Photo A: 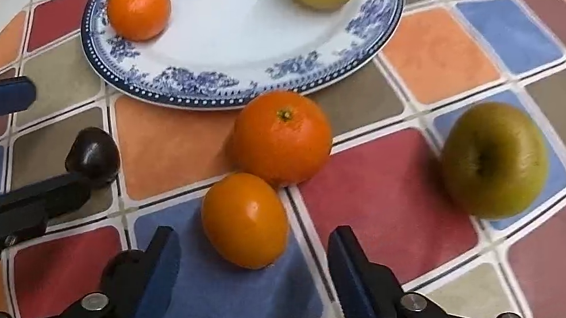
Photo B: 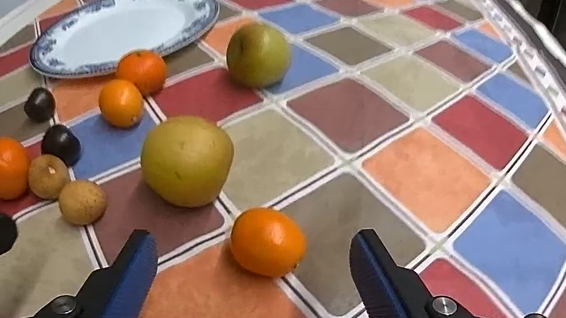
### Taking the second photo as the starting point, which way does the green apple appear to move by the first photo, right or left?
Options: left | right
right

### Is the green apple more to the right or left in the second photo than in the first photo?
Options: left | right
left

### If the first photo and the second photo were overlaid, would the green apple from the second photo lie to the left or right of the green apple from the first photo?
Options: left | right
left

